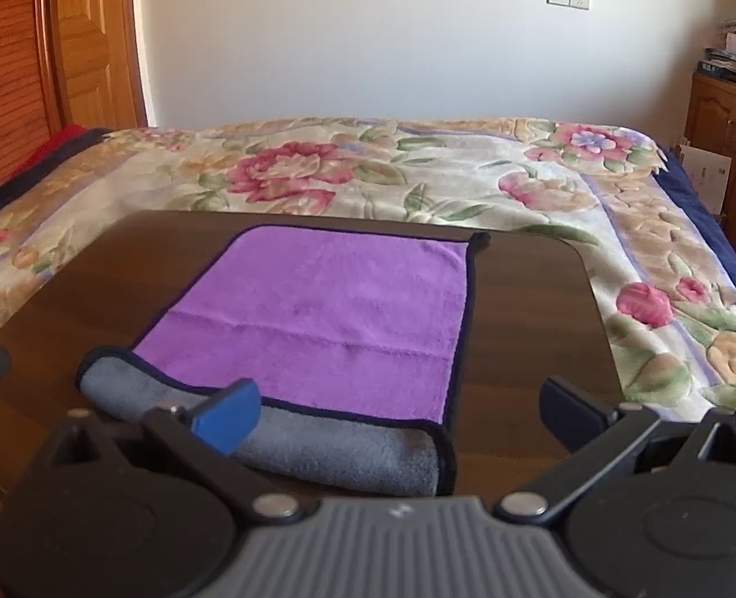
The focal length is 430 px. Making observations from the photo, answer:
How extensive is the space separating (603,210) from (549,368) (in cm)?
37.6

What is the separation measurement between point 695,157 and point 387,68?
3.992 ft

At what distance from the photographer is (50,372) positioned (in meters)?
0.323

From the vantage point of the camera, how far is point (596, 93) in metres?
1.332

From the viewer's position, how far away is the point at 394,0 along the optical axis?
4.310 feet

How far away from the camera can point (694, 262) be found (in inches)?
17.09

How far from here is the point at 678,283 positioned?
1.331ft

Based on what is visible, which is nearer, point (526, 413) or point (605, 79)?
point (526, 413)

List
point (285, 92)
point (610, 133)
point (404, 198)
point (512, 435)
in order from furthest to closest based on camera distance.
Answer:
1. point (285, 92)
2. point (610, 133)
3. point (404, 198)
4. point (512, 435)

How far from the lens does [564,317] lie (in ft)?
1.185

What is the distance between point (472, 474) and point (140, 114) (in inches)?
83.25

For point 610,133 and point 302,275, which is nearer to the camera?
point 302,275

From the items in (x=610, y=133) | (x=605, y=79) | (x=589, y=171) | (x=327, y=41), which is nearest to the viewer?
(x=589, y=171)

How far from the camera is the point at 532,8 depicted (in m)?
1.210

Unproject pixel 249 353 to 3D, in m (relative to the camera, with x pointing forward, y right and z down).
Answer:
(0.339, -0.098, 0.045)

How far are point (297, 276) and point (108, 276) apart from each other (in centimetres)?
25.3

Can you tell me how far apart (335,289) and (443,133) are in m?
0.577

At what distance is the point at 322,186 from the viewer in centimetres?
66.5

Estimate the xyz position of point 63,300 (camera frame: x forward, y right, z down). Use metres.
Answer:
(0.419, -0.372, 0.006)

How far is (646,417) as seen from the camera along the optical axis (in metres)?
0.077

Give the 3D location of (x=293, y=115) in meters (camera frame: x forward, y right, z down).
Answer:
(1.674, -0.330, -0.777)

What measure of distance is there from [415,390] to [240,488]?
0.248 m

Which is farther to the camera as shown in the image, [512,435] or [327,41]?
[327,41]
